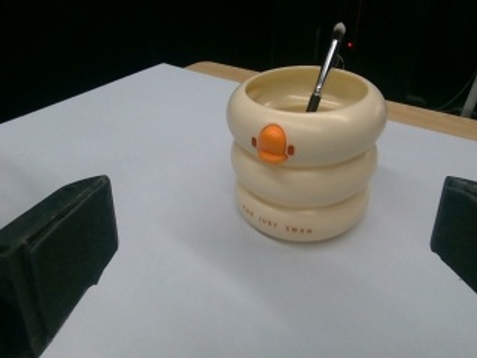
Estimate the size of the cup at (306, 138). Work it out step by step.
True size ≈ 12.6 cm
Endpoints: (306, 66), (306, 240)
Apparent size = 240 - 66 = 174 px
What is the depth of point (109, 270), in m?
0.222
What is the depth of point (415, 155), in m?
0.314
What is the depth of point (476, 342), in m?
0.171
